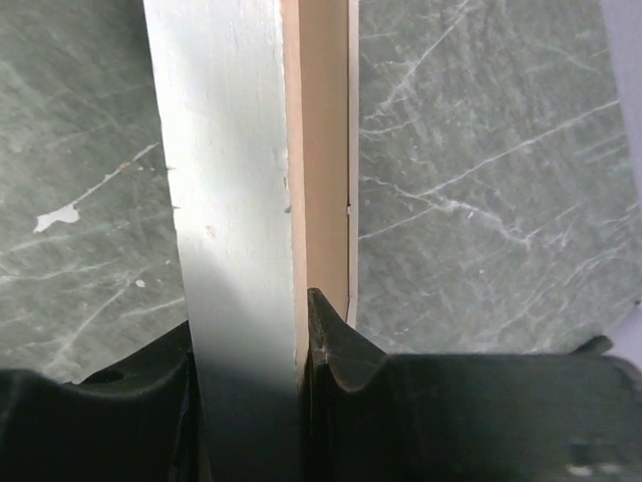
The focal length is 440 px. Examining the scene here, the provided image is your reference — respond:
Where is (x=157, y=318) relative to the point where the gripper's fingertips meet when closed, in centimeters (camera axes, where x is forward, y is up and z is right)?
(22.4, -5.0, -12.6)

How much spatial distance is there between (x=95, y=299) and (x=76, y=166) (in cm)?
10.9

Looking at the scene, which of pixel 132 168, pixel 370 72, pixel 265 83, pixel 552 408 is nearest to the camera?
pixel 552 408

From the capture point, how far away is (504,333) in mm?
592

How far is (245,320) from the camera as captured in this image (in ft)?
0.256

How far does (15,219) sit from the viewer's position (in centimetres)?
30.3

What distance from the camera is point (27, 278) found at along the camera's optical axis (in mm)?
317

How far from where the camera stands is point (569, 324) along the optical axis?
65.1 cm

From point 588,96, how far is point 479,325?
30.4 centimetres

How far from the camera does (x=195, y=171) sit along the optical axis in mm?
70

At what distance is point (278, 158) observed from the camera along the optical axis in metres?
0.068

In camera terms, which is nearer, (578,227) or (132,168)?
(132,168)

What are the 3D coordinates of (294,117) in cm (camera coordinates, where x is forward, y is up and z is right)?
(6.9, 2.0, -0.4)

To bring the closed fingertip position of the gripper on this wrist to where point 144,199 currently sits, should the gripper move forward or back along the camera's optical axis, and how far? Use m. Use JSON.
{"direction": "forward", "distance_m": 0.193}

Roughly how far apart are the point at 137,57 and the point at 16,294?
203 millimetres

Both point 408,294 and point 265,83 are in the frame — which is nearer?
point 265,83

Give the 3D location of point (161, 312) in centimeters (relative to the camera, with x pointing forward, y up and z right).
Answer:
(37.2, -6.3, -14.1)

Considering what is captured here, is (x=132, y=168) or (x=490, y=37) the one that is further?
(x=490, y=37)

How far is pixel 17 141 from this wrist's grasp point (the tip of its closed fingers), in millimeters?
260

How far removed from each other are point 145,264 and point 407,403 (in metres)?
0.356

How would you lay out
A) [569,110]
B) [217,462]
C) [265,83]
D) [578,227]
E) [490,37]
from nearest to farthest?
[265,83] → [217,462] → [490,37] → [569,110] → [578,227]

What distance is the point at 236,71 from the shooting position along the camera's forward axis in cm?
6.4

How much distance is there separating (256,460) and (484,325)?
0.532 metres

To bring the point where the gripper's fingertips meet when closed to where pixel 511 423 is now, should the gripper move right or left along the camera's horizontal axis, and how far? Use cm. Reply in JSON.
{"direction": "right", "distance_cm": 3.1}

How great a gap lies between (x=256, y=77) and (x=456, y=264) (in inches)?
19.12

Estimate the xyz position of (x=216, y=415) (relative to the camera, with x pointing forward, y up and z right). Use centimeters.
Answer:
(8.5, -3.5, -2.1)

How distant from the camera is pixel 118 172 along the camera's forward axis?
1.074 ft
